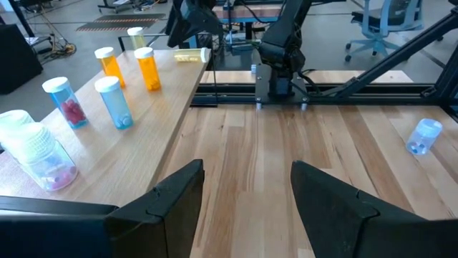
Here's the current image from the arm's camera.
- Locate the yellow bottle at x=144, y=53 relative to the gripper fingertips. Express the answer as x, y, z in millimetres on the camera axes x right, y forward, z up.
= (-133, 219, 129)
